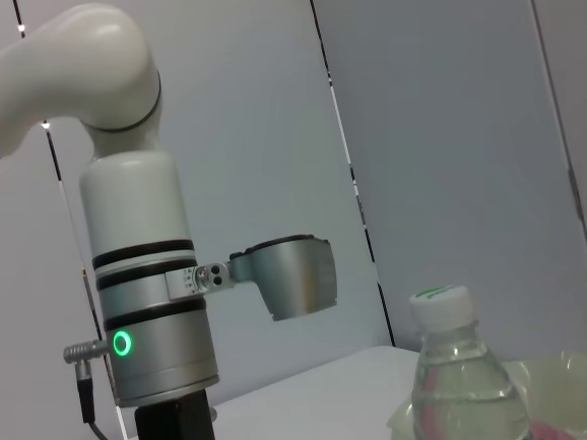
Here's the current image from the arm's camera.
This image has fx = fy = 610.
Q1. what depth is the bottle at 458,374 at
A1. about 0.323 m

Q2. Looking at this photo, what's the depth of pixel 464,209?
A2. about 0.707 m

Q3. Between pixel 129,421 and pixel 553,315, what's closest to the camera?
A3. pixel 553,315

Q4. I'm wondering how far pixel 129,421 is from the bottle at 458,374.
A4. about 0.591 m

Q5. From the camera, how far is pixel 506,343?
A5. about 0.698 m

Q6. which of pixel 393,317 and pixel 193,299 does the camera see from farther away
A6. pixel 393,317

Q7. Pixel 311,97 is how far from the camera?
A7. about 0.905 m

